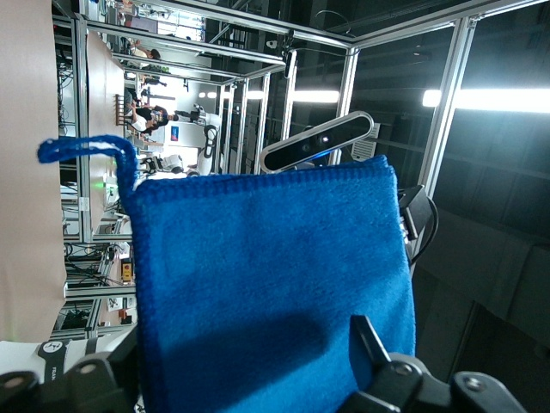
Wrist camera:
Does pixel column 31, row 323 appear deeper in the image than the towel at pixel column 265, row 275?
yes
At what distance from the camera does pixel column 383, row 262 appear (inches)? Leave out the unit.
6.5
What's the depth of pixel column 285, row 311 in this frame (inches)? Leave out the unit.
5.5
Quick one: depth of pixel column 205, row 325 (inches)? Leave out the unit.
4.8
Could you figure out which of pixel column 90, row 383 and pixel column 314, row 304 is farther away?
pixel column 314, row 304
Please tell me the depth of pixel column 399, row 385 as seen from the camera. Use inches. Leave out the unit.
3.9
